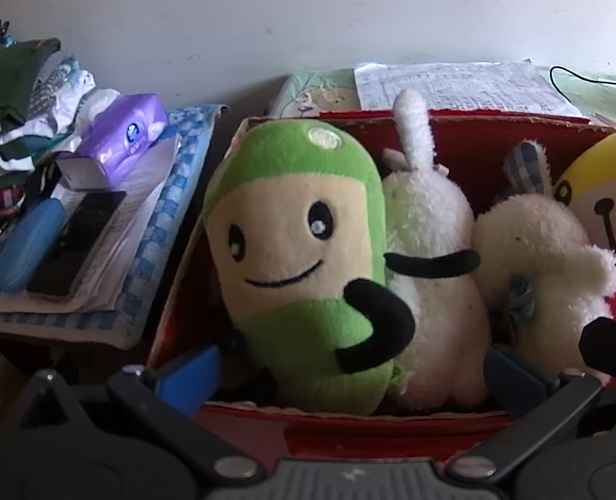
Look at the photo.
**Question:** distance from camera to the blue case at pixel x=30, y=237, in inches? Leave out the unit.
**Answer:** 16.1

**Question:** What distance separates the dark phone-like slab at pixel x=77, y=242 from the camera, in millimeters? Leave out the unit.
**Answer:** 410

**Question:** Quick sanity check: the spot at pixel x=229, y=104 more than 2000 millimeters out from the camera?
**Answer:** no

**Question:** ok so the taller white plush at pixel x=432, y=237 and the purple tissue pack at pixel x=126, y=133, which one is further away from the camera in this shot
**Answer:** purple tissue pack

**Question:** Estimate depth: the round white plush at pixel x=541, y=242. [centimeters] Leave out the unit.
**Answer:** 16.5

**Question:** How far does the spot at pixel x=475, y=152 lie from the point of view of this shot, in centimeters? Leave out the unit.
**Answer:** 24.3

